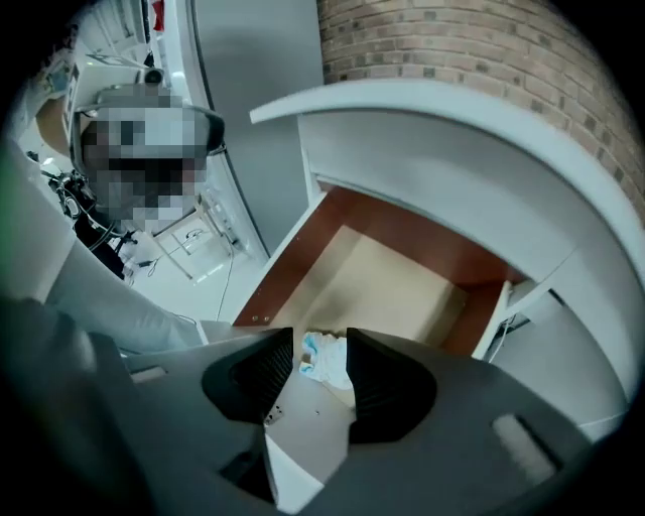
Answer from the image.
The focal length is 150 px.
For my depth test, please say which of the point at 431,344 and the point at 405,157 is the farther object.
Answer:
the point at 431,344
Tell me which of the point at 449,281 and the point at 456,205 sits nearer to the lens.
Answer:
the point at 456,205
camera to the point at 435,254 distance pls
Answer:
0.179 meters
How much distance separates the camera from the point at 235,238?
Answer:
1.178 meters
